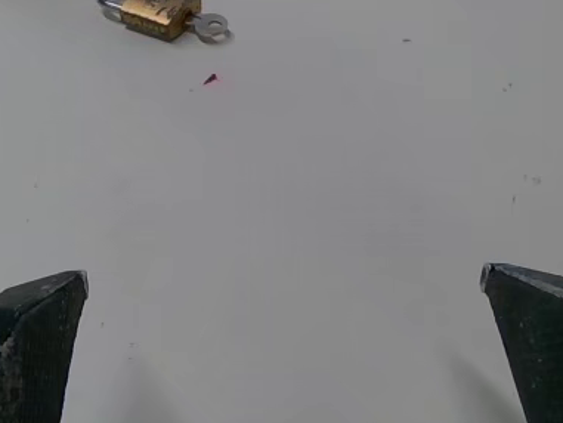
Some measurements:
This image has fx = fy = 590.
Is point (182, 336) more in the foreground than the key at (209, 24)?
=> yes
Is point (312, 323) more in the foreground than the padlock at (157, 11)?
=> yes
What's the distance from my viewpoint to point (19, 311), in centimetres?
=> 7.3 cm
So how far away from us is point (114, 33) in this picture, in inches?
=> 9.0 in
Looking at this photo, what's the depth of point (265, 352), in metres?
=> 0.141 m
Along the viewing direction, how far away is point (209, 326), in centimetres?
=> 14.5 cm
